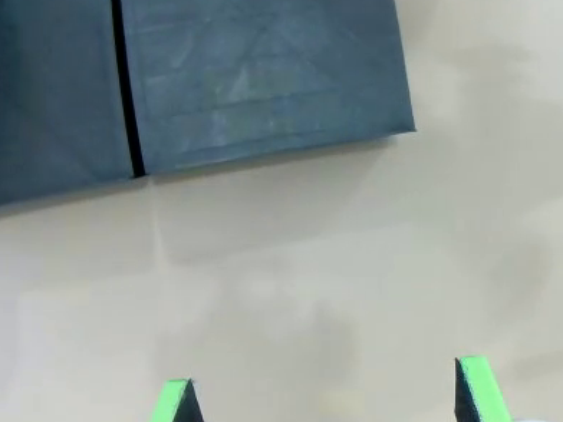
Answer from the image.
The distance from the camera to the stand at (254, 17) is 38.3 centimeters.
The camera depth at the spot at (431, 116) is 47.1 centimeters.
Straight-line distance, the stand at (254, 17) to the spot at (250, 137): 9.3 centimeters.
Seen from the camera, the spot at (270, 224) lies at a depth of 44.5 centimeters.
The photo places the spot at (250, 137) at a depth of 39.0 centimeters.
